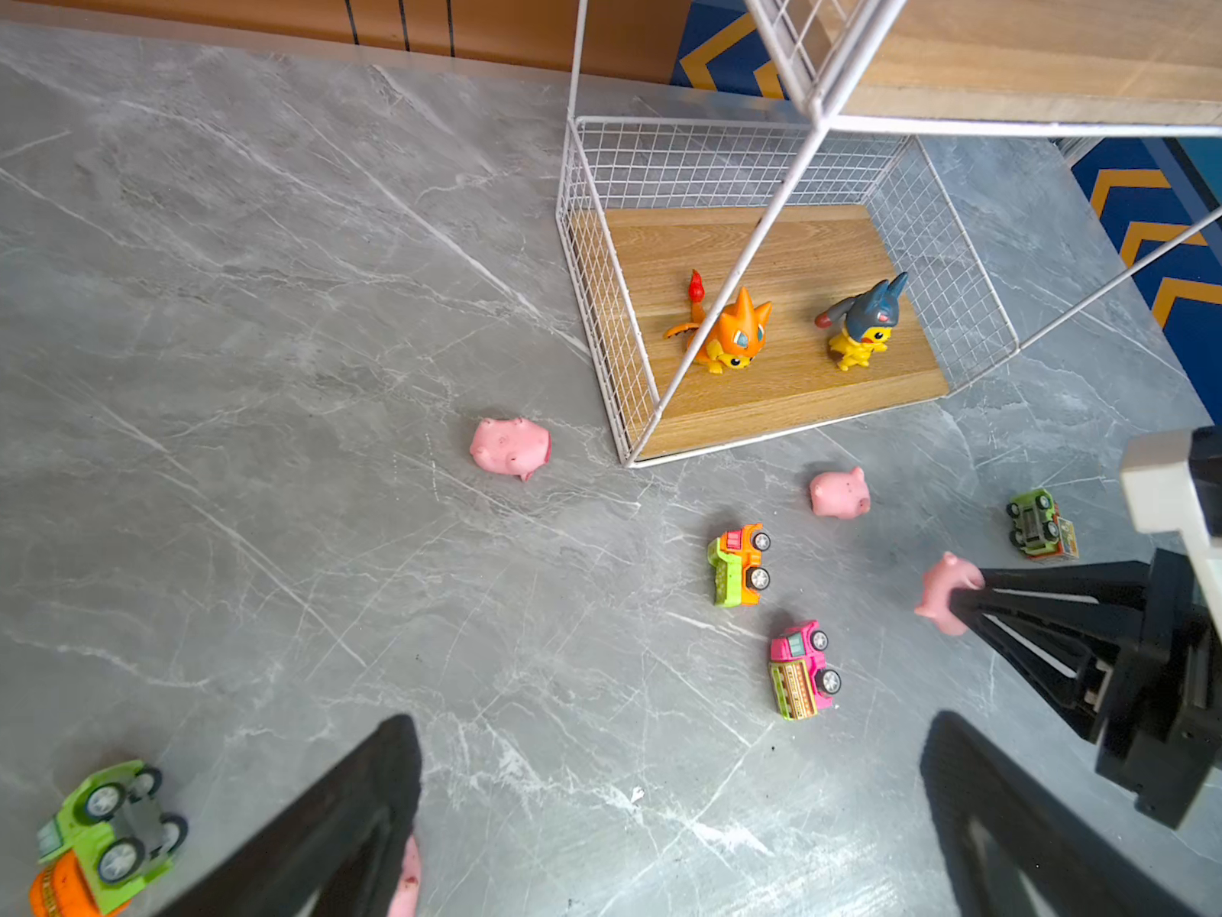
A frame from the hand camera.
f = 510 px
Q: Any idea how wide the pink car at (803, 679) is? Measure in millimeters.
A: Just about 33 millimeters.
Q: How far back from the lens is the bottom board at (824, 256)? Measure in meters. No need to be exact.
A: It's 0.45 meters away.
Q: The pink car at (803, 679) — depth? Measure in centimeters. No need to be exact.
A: I'd say 30 centimeters.
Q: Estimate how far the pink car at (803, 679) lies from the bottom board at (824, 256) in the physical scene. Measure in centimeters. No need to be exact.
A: About 33 centimeters apart.
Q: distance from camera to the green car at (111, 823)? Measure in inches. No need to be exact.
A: I'd estimate 8 inches.
